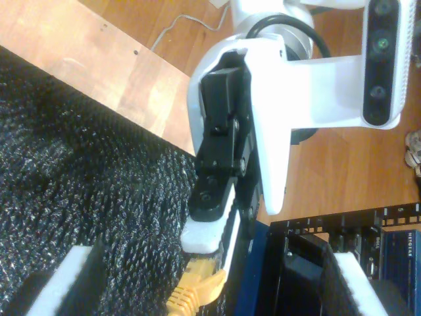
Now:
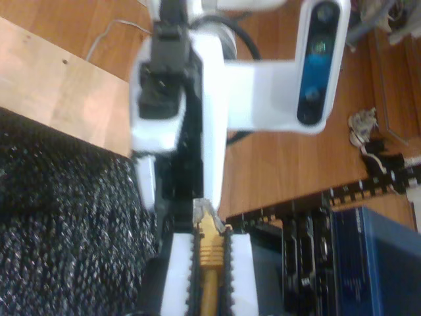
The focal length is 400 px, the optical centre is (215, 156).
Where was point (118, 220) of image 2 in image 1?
[169, 210]
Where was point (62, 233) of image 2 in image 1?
[118, 215]
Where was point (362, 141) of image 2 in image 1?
[418, 162]
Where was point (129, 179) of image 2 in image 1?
[184, 172]
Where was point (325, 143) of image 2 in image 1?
[377, 159]
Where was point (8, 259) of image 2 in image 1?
[67, 234]
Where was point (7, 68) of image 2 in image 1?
[84, 53]
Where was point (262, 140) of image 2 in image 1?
[312, 149]
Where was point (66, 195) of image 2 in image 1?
[126, 180]
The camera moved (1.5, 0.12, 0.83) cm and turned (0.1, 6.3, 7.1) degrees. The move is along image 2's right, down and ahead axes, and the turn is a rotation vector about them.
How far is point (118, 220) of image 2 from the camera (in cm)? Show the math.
In image 1: (169, 210)
Lens distortion: small
With the camera's turn undone = (169, 210) rotated by (-0.1, -6.3, -7.1) degrees = (131, 220)
Shift in x = 131 - 118 = 13 px
Pixels from centre = 131 - 215 = -84 px
Depth = (focal length * move right - pixels from centre * move ahead) / shift = (400 * 1.5 - (-84) * 0.83) / 13 = (600 - (-69.72)) / 13 = 669.72 / 13 = 51.5 cm
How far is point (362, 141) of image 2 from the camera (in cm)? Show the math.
In image 1: (418, 162)
Lens distortion: small
With the camera's turn undone = (418, 162) rotated by (-0.1, -6.3, -7.1) degrees = (365, 141)
Shift in x = 365 - 362 = 3 px, too small to triangulate
Depth ≈ 271.8 cm
